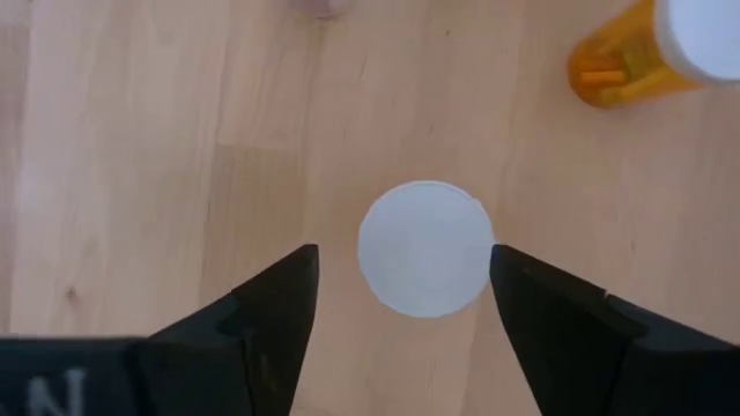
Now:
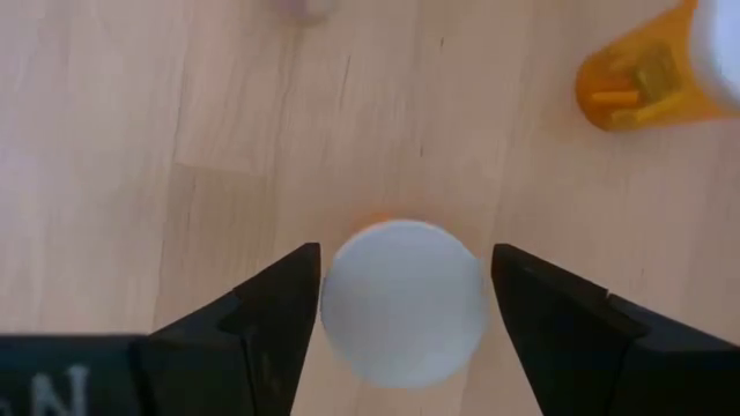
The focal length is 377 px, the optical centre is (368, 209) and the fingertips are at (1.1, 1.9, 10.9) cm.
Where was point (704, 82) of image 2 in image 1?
[673, 60]
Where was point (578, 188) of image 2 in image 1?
[572, 160]
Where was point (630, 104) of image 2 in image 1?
[617, 82]
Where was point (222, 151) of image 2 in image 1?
[258, 132]
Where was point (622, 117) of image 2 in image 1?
[611, 93]
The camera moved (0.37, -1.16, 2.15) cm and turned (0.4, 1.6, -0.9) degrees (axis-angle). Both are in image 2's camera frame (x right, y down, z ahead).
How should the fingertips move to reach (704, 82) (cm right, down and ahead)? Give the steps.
Match in image 1: (673, 60)
Lens distortion: small
Without the rotation = (673, 60) rotated by (-0.4, -1.6, 0.9) degrees = (657, 71)
Parallax in x = 657 − 704 = -47 px
Pixels from centre = 657 − 368 = 289 px
Depth = (focal length × move right − pixels from centre × move ahead) / parallax = (377 × 0.37 − 289 × 2.15) / (-47) = (139.49 − 621.35) / (-47) = -481.86 / (-47) = 10.3 cm
Right of the camera = (x − centre x) × depth / focal length = (704 − 368) × 10.3 / 377 = 9.2 cm
Down from the camera = (y − centre y) × depth / focal length = (82 − 209) × 10.3 / 377 = -3.5 cm
From the fingertips = (right, down, depth) − fingertips = (9.2, -3.5, 10.3) − (1.1, 1.9, 10.9) = (8.1, -5.4, -0.6) cm
Between the fingers? no
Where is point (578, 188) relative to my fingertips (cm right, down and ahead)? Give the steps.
Match in image 1: (572, 160)
Lens distortion: small
Without the rotation = (572, 160) rotated by (-0.4, -1.6, 0.9) degrees = (559, 166)
Parallax in y = 166 − 188 = -22 px
Pixels from centre = 166 − 209 = -43 px
Depth = (focal length × move down − pixels from centre × move ahead) / parallax = (377 × (-1.16) − (-43) × 2.15) / (-22) = (-437.32 − (-92.45)) / (-22) = -344.87 / (-22) = 15.7 cm
Right of the camera = (x − centre x) × depth / focal length = (578 − 368) × 15.7 / 377 = 8.7 cm
Down from the camera = (y − centre y) × depth / focal length = (188 − 209) × 15.7 / 377 = -0.9 cm
From the fingertips = (right, down, depth) − fingertips = (8.7, -0.9, 15.7) − (1.1, 1.9, 10.9) = (7.6, -2.8, 4.8) cm
Between the fingers? no
